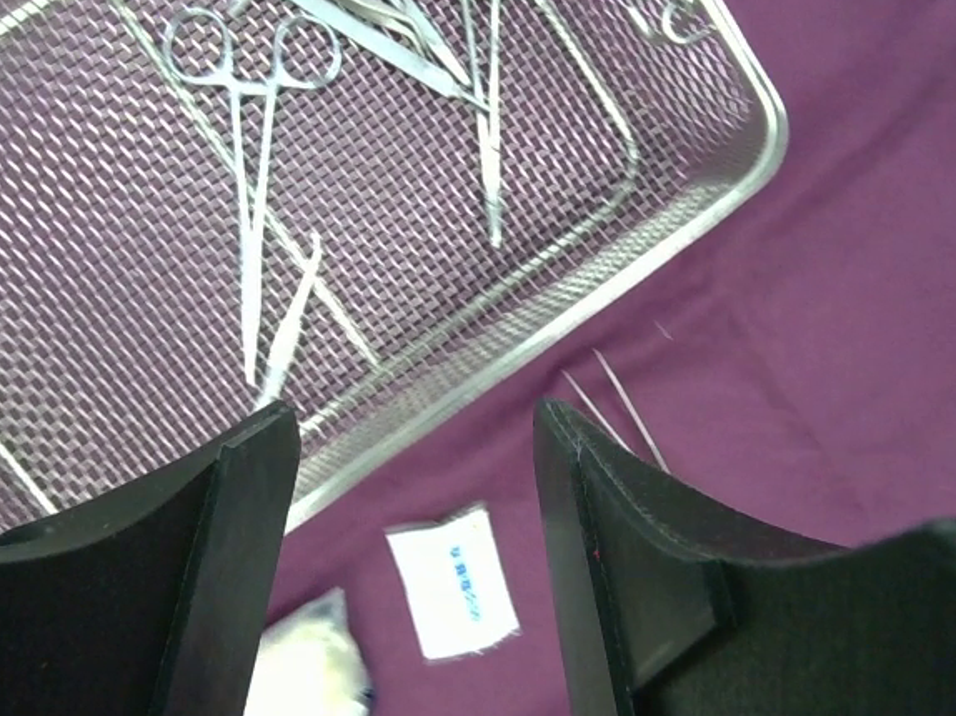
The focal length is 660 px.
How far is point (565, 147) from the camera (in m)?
0.297
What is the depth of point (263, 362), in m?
0.285
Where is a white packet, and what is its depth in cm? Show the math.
Position in the image: (448, 565)
Opposite edges: (409, 599), (501, 571)
Size in the image = √((501 − 409)² + (599 − 571)²) = 96 px
True size ≈ 4.5 cm
Depth = focal length × true size / size in the image = 660 × 4.5 / 96 = 30.9 cm
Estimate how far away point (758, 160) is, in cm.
24.1
